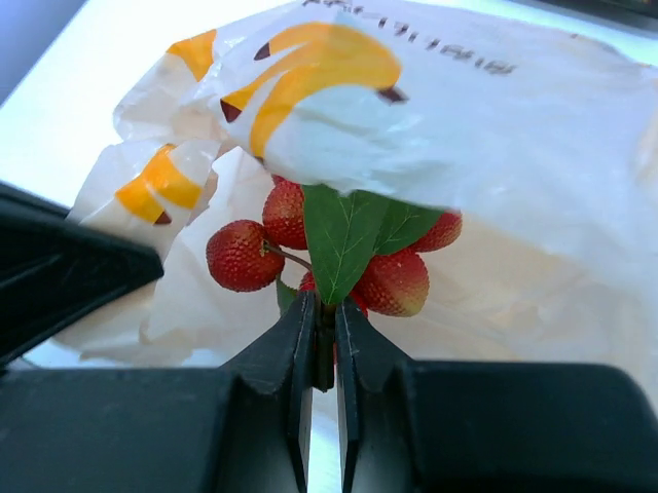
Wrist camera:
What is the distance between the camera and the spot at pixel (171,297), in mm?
About 347 mm.
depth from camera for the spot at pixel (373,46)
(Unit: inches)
Maybe 4.5 in.
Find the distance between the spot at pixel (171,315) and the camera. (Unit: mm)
Around 340 mm.
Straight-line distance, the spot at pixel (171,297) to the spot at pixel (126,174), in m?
Just about 0.212 m.
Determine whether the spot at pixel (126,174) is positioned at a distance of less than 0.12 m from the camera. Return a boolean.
False
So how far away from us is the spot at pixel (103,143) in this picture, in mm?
The spot at pixel (103,143) sits about 431 mm away.
